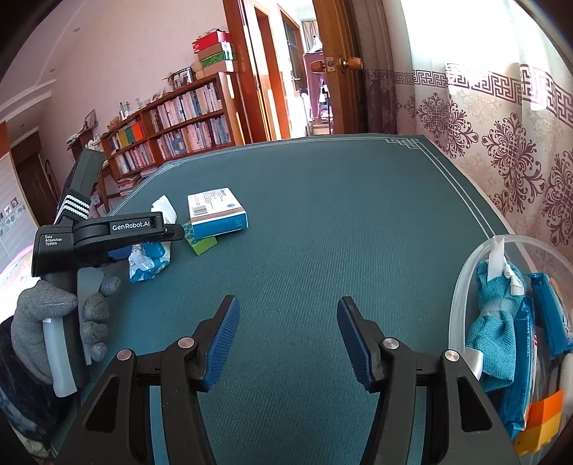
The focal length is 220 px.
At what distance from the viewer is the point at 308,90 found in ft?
7.46

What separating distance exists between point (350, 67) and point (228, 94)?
0.91 meters

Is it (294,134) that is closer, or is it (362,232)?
(362,232)

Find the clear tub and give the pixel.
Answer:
(465,268)

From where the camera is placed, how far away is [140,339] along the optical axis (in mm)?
163

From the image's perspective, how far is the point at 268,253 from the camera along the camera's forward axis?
0.22 metres

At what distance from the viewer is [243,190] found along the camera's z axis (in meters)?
0.34

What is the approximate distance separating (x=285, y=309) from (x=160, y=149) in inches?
74.91

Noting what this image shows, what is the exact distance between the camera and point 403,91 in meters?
0.60

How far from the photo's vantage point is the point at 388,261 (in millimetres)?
185

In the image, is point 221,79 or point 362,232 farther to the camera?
point 221,79

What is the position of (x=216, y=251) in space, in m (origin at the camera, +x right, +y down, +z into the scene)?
(-0.079, 0.010, 0.240)

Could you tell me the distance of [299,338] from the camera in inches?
5.86

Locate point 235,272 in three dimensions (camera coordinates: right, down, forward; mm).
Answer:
(-50, 30, 209)

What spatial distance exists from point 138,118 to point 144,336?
2.02 m

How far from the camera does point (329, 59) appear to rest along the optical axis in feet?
1.71

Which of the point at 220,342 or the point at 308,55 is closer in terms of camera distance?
the point at 220,342

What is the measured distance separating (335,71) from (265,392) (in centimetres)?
79.3
